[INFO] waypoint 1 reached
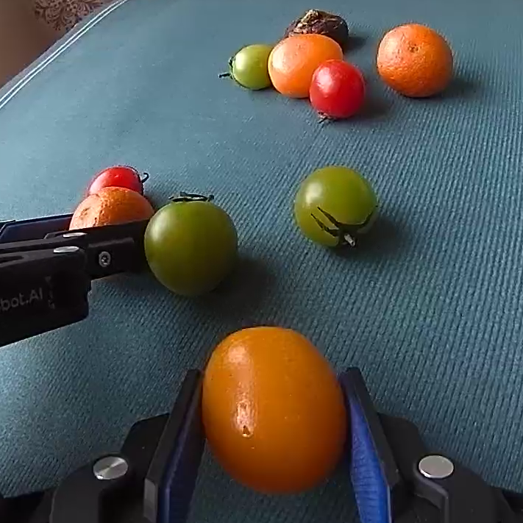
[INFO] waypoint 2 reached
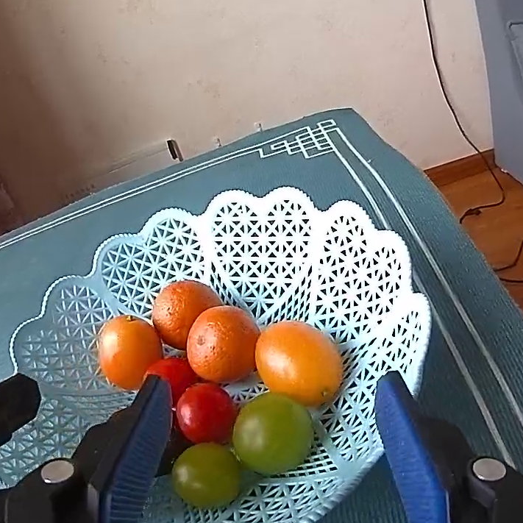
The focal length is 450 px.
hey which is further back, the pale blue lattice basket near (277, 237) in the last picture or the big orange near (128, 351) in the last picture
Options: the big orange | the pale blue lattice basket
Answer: the pale blue lattice basket
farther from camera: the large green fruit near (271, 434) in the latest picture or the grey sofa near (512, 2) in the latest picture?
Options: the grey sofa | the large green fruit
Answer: the grey sofa
